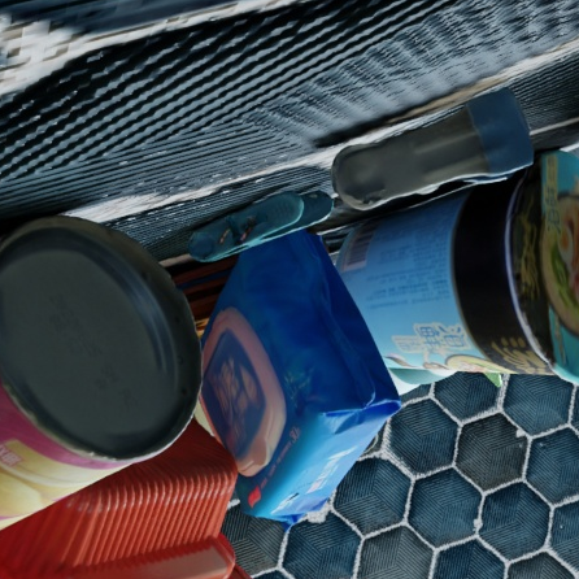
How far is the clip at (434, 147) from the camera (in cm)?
34.8
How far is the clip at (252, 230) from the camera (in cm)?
42.9
